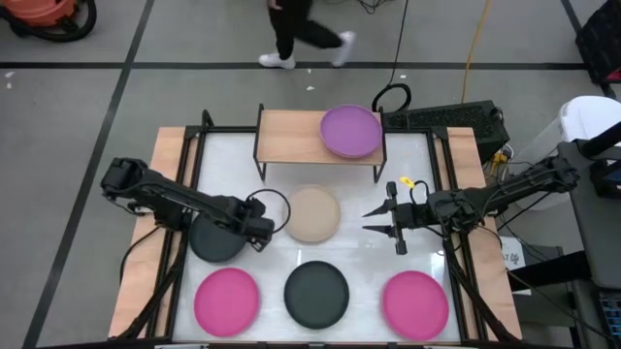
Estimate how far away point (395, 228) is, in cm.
76.7
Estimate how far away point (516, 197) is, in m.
0.812
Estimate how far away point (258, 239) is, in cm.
88.2
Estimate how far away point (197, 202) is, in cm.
70.3
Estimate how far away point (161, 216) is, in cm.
88.2
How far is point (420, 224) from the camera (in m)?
0.747
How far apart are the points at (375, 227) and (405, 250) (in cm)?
8.7
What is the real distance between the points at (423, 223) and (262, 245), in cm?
43.8
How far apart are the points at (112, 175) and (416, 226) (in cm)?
68.0
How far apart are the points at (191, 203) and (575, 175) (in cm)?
89.9
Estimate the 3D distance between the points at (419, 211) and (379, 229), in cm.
10.4
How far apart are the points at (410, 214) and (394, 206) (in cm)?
7.3
